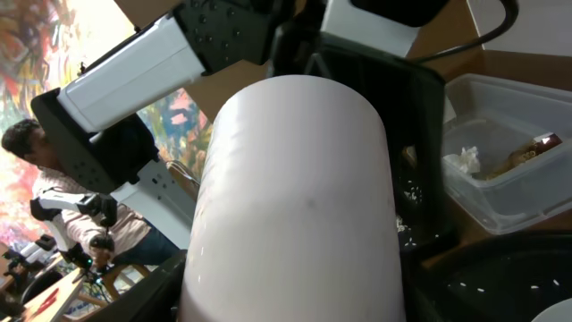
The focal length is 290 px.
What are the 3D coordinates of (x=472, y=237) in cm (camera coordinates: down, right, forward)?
(11.6, 28.2, 43.0)

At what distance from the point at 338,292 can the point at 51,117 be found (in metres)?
0.365

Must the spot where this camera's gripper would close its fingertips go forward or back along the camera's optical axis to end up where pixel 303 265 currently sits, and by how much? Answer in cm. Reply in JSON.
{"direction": "back", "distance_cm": 3.0}

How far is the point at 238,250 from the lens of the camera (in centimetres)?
6.7

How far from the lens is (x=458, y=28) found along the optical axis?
33.46 inches

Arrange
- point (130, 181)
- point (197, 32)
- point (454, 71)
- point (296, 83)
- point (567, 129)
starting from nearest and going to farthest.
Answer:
point (296, 83)
point (197, 32)
point (130, 181)
point (567, 129)
point (454, 71)

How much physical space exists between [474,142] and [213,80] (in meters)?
0.702

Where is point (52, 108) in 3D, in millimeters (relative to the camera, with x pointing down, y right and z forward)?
(-55, -245, 304)

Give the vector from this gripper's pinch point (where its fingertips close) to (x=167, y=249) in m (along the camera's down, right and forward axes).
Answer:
(0.495, -0.684, 1.609)

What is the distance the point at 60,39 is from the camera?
2.172 metres

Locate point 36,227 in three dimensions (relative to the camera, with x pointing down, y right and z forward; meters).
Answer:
(0.614, -2.252, 2.613)

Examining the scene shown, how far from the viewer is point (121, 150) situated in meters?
0.350

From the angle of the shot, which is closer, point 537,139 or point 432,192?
point 432,192

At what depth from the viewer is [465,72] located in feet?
2.762

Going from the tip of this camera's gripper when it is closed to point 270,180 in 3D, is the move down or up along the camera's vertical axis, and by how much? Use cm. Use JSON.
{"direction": "up", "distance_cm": 3.0}

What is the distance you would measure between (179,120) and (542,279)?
8.141ft

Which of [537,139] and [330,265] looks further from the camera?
[537,139]

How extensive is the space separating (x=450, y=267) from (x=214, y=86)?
763mm

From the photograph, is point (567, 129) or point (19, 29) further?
point (19, 29)

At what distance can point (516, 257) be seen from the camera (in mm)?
373

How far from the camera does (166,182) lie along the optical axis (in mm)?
390

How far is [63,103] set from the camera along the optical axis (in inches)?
12.14

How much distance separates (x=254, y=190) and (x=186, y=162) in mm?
2680

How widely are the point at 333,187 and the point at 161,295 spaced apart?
0.182 feet

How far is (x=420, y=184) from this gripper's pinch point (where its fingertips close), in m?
0.069

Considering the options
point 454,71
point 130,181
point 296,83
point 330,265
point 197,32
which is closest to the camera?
point 330,265

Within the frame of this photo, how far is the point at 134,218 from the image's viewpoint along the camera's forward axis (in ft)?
5.383
